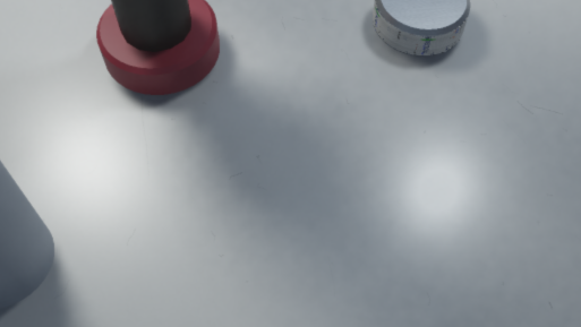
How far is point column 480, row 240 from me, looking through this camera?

Around 20.4 inches

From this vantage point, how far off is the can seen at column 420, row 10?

Around 23.3 inches

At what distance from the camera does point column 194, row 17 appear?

Around 23.1 inches

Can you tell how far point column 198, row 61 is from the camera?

Around 22.4 inches

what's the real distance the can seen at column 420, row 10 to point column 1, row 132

Around 14.4 inches

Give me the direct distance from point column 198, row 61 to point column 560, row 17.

Around 13.4 inches

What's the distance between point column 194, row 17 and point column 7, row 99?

Around 6.7 inches

